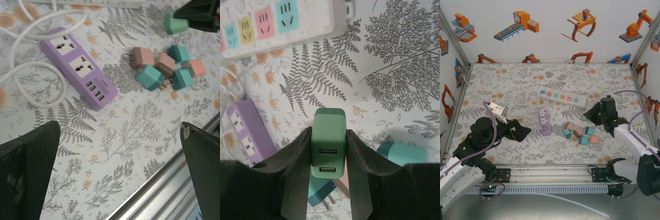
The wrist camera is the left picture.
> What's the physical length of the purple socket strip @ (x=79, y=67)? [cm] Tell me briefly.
I'd guess 14.4 cm.
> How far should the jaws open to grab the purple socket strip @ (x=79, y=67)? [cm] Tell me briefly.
About 5.7 cm.
